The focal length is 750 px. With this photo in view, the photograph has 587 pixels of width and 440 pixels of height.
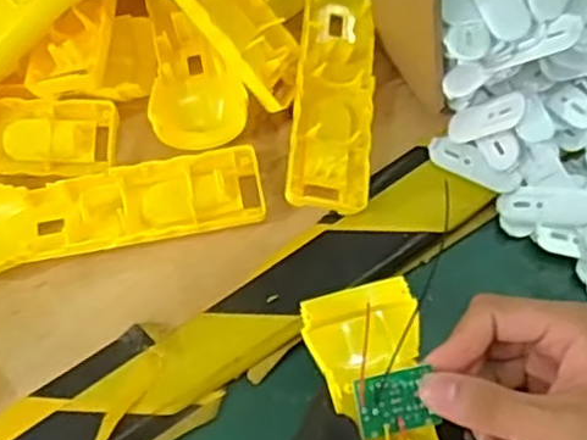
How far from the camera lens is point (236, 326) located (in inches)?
14.83

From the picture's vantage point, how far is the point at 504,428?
303 mm

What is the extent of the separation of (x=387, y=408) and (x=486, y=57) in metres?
0.168

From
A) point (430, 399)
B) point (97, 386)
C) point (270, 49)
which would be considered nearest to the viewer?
point (430, 399)

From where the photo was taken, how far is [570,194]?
1.273 ft

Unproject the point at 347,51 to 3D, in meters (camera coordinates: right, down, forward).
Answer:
(0.029, -0.091, 0.407)

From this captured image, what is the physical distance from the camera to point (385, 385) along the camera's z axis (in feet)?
1.041

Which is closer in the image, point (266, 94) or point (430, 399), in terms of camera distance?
point (430, 399)

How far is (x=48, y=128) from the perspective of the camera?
41.4 centimetres

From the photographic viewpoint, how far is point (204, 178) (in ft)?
1.312

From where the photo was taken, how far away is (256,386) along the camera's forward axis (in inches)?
14.88

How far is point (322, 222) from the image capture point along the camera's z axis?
39.5cm

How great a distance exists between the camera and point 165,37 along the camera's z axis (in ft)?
1.380

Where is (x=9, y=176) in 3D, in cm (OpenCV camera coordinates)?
(-15.6, -2.4, 41.6)

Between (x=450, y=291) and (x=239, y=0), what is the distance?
0.191m

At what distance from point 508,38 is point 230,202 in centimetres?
15.8

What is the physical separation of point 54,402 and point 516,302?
226mm

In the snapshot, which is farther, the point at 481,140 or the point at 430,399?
the point at 481,140

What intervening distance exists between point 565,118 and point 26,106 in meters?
0.285

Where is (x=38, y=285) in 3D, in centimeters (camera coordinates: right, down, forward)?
(-13.4, 3.5, 39.7)

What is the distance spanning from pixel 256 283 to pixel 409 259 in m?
0.080

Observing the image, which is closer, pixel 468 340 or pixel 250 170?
pixel 468 340

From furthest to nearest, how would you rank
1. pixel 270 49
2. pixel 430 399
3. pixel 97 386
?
pixel 270 49
pixel 97 386
pixel 430 399
